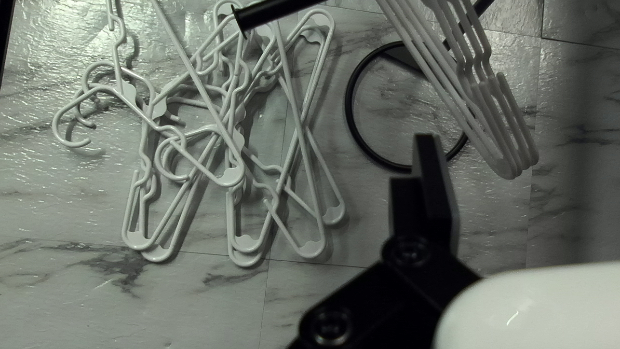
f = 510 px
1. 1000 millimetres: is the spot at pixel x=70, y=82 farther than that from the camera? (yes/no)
No
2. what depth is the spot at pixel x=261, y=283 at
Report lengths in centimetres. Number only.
59.8
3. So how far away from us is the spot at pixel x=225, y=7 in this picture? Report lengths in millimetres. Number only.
609
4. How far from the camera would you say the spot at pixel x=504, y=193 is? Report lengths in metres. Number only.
0.612
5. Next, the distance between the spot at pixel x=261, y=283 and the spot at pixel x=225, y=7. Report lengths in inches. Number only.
12.7
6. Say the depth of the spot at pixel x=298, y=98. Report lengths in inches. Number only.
24.0
